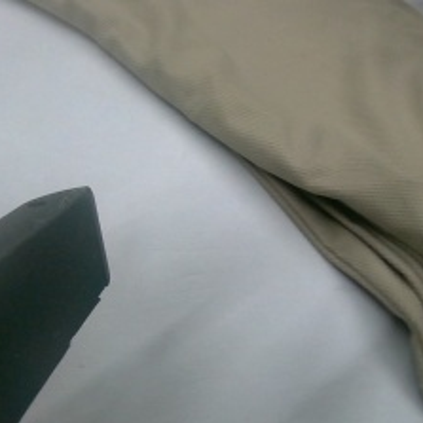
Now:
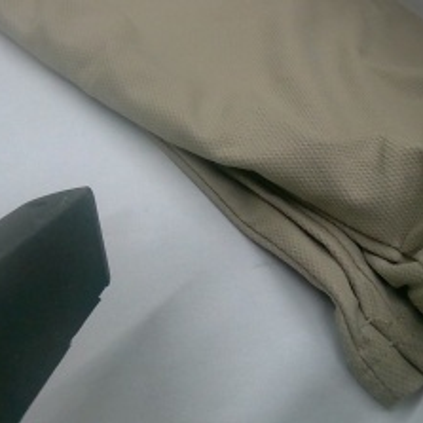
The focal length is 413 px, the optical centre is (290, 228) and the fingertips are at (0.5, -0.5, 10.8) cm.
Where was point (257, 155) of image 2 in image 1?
[346, 186]
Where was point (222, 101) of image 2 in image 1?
[310, 133]
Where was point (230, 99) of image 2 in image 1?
[316, 132]
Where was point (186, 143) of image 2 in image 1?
[279, 170]
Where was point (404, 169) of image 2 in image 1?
out of view
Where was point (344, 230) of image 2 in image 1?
[422, 262]
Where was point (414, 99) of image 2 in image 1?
out of view
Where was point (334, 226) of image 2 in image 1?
[413, 258]
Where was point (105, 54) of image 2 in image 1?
[208, 86]
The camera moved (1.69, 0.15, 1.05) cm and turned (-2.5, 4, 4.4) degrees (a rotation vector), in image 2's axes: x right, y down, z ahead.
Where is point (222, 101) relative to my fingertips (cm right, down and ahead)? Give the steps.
In image 1: (310, 133)
Lens distortion: small
Corrected for the turn = (310, 133) rotated by (2.5, -4, -4.4) degrees = (273, 114)
Shift in x = 273 - 222 = 51 px
Pixels from centre = 273 - 290 = -17 px
Depth = (focal length * move right - pixels from centre * move ahead) / shift = (413 * 1.69 - (-17) * 1.05) / 51 = (697.97 - (-17.85)) / 51 = 715.82 / 51 = 14.0 cm
Right of the camera = (x - centre x) * depth / focal length = (222 - 290) * 14.0 / 413 = -2.3 cm
Down from the camera = (y - centre y) * depth / focal length = (101 - 228) * 14.0 / 413 = -4.3 cm
Offset = (right, down, depth) - fingertips = (-2.3, -4.3, 14.0) - (0.5, -0.5, 10.8) = (-2.8, -3.8, 3.2) cm
Between the fingers? no
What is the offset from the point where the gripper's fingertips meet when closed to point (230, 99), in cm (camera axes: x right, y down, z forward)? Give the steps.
In image 1: (316, 132)
Lens distortion: small
Corrected for the turn = (316, 132) rotated by (2.5, -4, -4.4) degrees = (279, 112)
Shift in x = 279 - 230 = 49 px
Pixels from centre = 279 - 290 = -11 px
Depth = (focal length * move right - pixels from centre * move ahead) / shift = (413 * 1.69 - (-11) * 1.05) / 49 = (697.97 - (-11.55)) / 49 = 709.52 / 49 = 14.5 cm
Right of the camera = (x - centre x) * depth / focal length = (230 - 290) * 14.5 / 413 = -2.1 cm
Down from the camera = (y - centre y) * depth / focal length = (99 - 228) * 14.5 / 413 = -4.5 cm
Offset = (right, down, depth) - fingertips = (-2.1, -4.5, 14.5) - (0.5, -0.5, 10.8) = (-2.6, -4.0, 3.7) cm
Between the fingers? no
